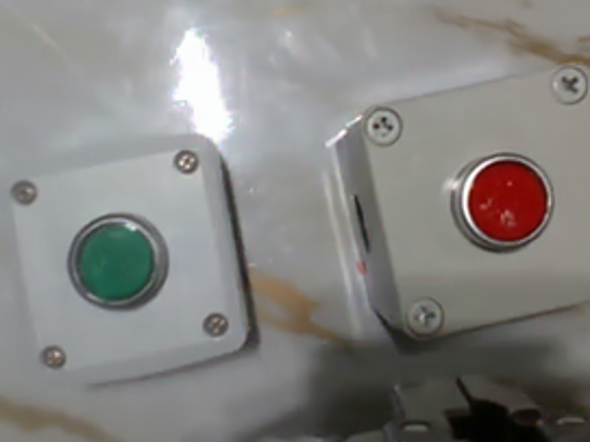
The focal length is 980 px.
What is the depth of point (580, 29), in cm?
39.5
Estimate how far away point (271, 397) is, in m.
0.39
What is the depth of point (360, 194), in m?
0.34
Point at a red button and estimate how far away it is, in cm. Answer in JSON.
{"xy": [508, 192], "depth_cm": 29.3}
